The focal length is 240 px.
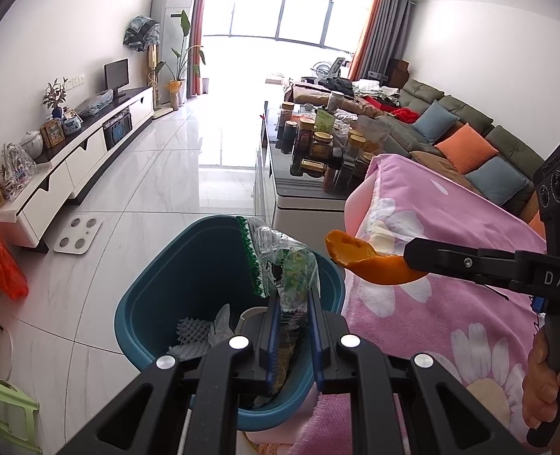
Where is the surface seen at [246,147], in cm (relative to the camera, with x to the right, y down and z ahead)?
(-28.2, -66.2, 191.4)

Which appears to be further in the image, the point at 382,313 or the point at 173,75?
the point at 173,75

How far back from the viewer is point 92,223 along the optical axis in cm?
105.2

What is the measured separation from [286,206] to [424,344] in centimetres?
67.4

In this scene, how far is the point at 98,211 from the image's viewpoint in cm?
113.4

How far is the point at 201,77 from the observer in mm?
2838

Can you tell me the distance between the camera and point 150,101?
6.575 feet

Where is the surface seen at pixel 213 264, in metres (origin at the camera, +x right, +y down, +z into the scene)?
(-0.080, 0.044, 0.280)

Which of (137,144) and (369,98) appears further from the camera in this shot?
(369,98)

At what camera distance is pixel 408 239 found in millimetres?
206

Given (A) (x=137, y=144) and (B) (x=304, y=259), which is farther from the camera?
(A) (x=137, y=144)

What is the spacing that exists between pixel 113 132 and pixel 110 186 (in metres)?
0.486

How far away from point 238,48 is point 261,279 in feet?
15.794

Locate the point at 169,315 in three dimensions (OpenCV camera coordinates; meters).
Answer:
(-0.130, 0.101, 0.246)

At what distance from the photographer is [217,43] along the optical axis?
11.060ft

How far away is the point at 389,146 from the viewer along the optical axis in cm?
179.6

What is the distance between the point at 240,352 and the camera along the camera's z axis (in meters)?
0.070

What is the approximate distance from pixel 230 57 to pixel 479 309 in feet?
15.723

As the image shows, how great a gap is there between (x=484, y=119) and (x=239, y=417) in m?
2.404

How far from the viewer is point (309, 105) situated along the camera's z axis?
1.491 meters

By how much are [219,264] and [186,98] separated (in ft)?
11.306

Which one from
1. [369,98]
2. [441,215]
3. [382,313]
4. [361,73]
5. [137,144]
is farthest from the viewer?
[361,73]

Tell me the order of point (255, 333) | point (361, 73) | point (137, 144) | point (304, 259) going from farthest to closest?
point (361, 73), point (137, 144), point (304, 259), point (255, 333)
